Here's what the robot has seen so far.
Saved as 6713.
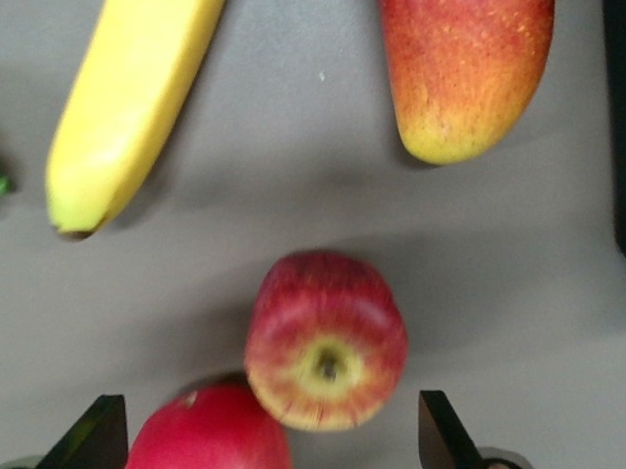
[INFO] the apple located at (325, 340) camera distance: 188 mm.
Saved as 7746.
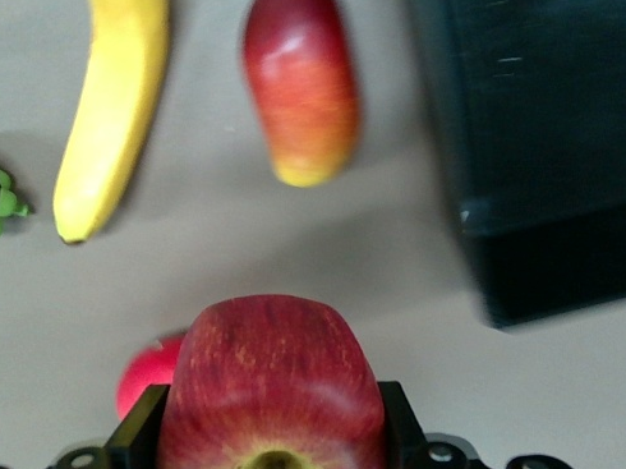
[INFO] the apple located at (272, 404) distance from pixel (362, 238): 234 mm.
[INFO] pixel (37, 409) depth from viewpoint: 404 mm.
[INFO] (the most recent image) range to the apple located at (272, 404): 124 mm.
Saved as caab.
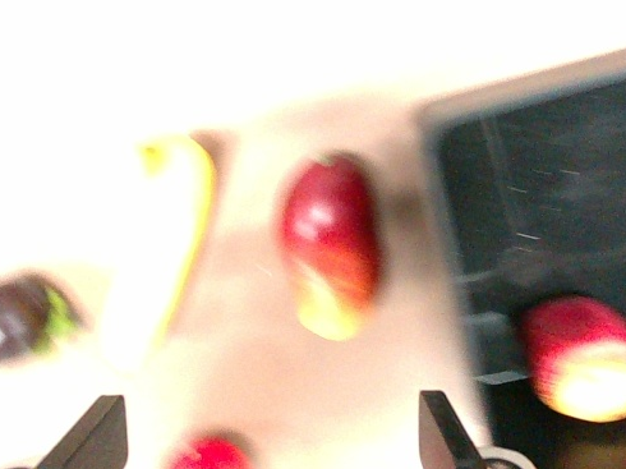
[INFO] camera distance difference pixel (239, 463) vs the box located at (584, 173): 82 mm.
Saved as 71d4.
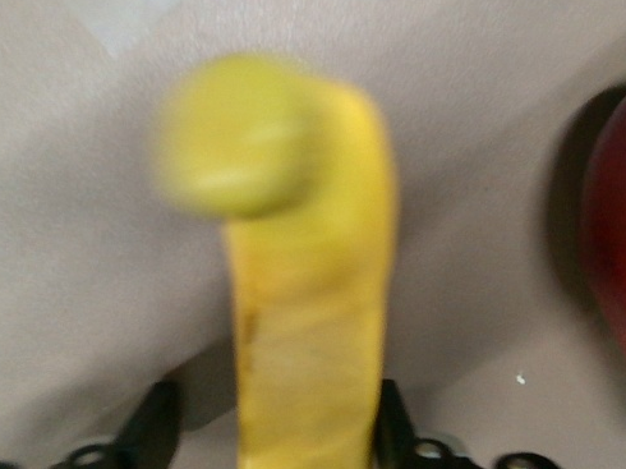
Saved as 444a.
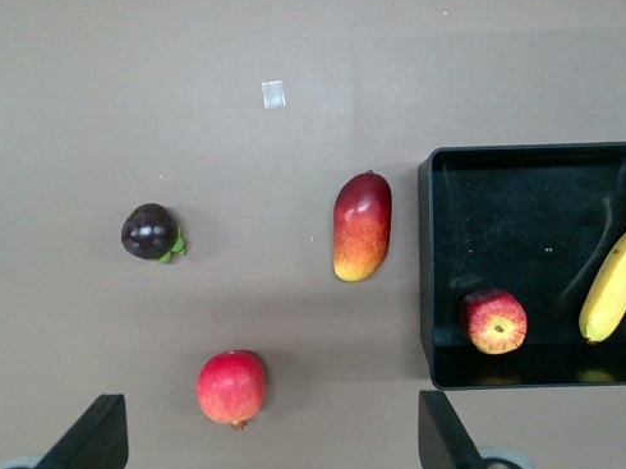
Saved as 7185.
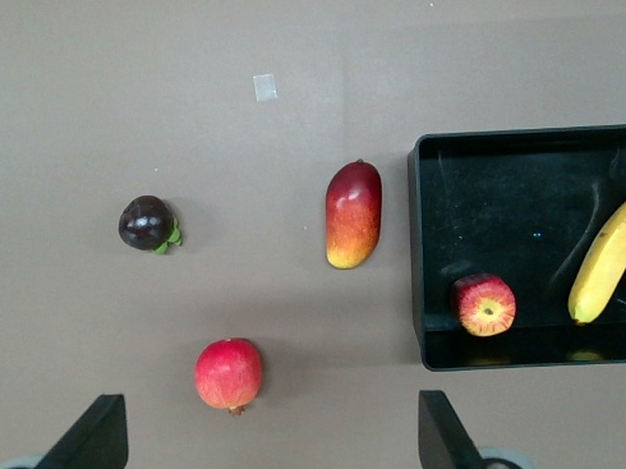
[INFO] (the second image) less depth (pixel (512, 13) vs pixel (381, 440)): Pixel (381, 440).
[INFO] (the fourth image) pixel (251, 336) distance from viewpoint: 134 mm.
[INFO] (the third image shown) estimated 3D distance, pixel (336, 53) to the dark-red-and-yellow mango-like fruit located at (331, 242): 115 mm.
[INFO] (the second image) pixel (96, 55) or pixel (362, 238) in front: Pixel (96, 55).
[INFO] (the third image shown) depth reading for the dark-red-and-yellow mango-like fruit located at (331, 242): 284 mm.
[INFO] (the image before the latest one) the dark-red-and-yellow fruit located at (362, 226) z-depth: 525 mm.
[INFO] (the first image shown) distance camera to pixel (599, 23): 214 mm.
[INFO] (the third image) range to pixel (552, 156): 313 mm.
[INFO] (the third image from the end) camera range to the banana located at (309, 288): 129 mm.
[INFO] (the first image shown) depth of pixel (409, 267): 247 mm.
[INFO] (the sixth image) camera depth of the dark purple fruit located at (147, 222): 546 mm.
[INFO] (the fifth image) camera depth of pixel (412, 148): 571 mm.
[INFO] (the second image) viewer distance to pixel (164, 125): 321 mm.
